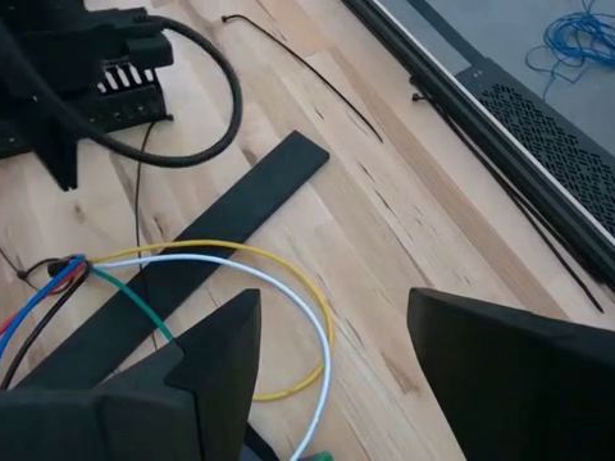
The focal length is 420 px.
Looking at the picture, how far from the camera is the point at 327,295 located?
0.389 m

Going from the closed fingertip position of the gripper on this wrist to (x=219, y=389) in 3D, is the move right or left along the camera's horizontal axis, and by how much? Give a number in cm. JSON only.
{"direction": "left", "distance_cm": 2.2}

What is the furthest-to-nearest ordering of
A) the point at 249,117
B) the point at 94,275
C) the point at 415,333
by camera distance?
the point at 249,117, the point at 94,275, the point at 415,333

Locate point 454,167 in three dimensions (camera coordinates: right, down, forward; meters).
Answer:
(0.158, -0.068, 0.452)

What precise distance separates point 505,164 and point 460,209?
7.0cm

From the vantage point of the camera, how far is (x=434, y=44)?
1735 mm

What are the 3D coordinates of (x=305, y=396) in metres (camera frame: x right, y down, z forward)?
(-0.002, 0.140, 0.350)

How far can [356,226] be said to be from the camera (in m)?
0.420

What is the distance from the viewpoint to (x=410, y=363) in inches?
14.27

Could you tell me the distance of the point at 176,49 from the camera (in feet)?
1.731

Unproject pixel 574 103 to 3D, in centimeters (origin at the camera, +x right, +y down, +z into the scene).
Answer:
(102.0, -48.8, 160.8)

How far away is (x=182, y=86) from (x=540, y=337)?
51.3 centimetres

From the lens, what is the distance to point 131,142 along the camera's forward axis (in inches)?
18.23

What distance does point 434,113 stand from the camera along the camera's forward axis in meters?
0.483

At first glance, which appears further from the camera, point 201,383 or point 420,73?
point 420,73

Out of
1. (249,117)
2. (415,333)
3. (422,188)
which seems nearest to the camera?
(415,333)

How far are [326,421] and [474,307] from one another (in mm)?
293

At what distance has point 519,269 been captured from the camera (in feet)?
1.317

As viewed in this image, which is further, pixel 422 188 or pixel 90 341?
pixel 422 188

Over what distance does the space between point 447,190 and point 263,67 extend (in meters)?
0.269

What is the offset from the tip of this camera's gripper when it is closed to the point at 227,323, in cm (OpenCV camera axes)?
(-2.3, -0.1, -2.8)

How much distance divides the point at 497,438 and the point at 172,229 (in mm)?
388

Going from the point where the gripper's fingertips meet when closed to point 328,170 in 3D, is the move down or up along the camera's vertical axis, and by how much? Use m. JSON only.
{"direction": "up", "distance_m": 0.083}

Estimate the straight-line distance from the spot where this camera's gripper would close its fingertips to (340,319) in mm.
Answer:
277

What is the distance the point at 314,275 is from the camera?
39.7 cm

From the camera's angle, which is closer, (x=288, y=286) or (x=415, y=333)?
(x=415, y=333)

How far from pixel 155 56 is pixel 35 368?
28.3 centimetres
